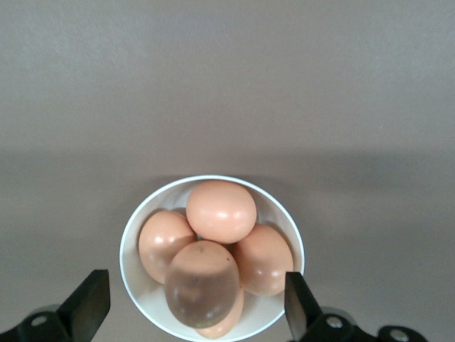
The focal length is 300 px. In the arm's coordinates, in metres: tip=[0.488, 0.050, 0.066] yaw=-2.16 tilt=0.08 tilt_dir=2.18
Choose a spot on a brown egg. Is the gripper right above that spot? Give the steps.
Brown egg: pixel (166, 233)
Going straight down, the gripper lands at: (199, 277)
Gap right in the image ~ -0.023 m
Gap up in the image ~ 0.013 m
Image right, in the arm's axes = (cos(yaw), sin(yaw)) = (cos(-2.16), sin(-2.16)) = (-0.556, -0.831)
Image up, in the arm's axes = (-sin(yaw), cos(yaw)) = (0.831, -0.556)
Move = gap right * image right + gap up * image up = -0.023 * (-0.556, -0.831) + 0.013 * (0.831, -0.556) = (0.024, 0.012) m
Goal = tip + move = (0.488, 0.050) + (0.024, 0.012) = (0.512, 0.062) m
Length of the move = sqrt(0.024**2 + 0.012**2) = 0.027 m
Lined up (within 0.02 m)? 0.027 >= 0.02, so no
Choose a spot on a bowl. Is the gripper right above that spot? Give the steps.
Bowl: pixel (262, 311)
Going straight down, the gripper lands at: (199, 277)
Gap right in the image ~ 0.039 m
Gap up in the image ~ -0.045 m
Image right, in the arm's axes = (cos(yaw), sin(yaw)) = (cos(-2.16), sin(-2.16)) = (-0.556, -0.831)
Image up, in the arm's axes = (-sin(yaw), cos(yaw)) = (0.831, -0.556)
Move = gap right * image right + gap up * image up = 0.039 * (-0.556, -0.831) + (-0.045) * (0.831, -0.556) = (-0.059, -0.007) m
Goal = tip + move = (0.488, 0.050) + (-0.059, -0.007) = (0.429, 0.043) m
Length of the move = sqrt((-0.059)**2 + (-0.007)**2) = 0.059 m
Lined up (within 0.02 m)? 0.059 >= 0.02, so no
